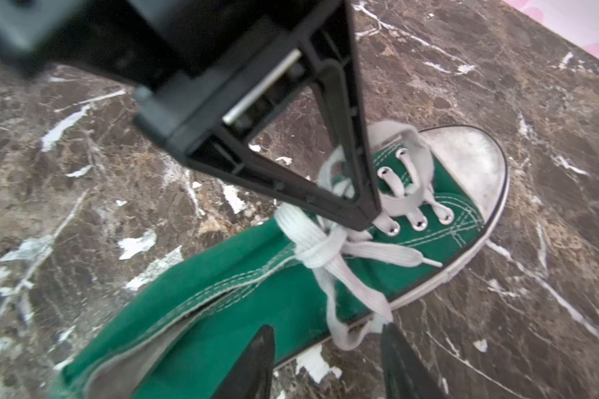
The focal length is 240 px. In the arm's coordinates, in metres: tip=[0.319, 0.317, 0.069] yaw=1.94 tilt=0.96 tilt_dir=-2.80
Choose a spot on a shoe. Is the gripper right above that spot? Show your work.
Shoe: pixel (159, 358)
Where the gripper would land: (323, 338)
Gap right in the picture ≈ -0.073 m
Gap up in the picture ≈ -0.007 m
Picture right, in the arm's axes = (cos(yaw), sin(yaw)) = (cos(1.94), sin(1.94)) = (-0.361, 0.933)
Picture up, in the arm's axes = (-sin(yaw), cos(yaw)) = (-0.933, -0.361)
Move = gap right · picture right + gap up · picture up = -0.073 · (-0.361, 0.933) + (-0.007) · (-0.933, -0.361) = (0.033, -0.066) m
Target = tip + move = (0.319, 0.317) + (0.033, -0.066) = (0.352, 0.251) m
Distance to move = √(0.033² + (-0.066)²) = 0.074 m
Lined up (within 0.02 m)? 0.074 ≥ 0.02, so no
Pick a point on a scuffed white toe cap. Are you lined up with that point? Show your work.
Scuffed white toe cap: pixel (467, 151)
Where the gripper would land: (323, 338)
Gap right in the picture ≈ 0.096 m
Gap up in the picture ≈ 0.102 m
Picture right, in the arm's axes = (cos(yaw), sin(yaw)) = (cos(1.94), sin(1.94)) = (-0.361, 0.933)
Picture up, in the arm's axes = (-sin(yaw), cos(yaw)) = (-0.933, -0.361)
Move = gap right · picture right + gap up · picture up = 0.096 · (-0.361, 0.933) + 0.102 · (-0.933, -0.361) = (-0.130, 0.053) m
Target = tip + move = (0.319, 0.317) + (-0.130, 0.053) = (0.189, 0.370) m
Distance to move = √((-0.130)² + 0.053²) = 0.140 m
Lined up (within 0.02 m)? 0.140 ≥ 0.02, so no
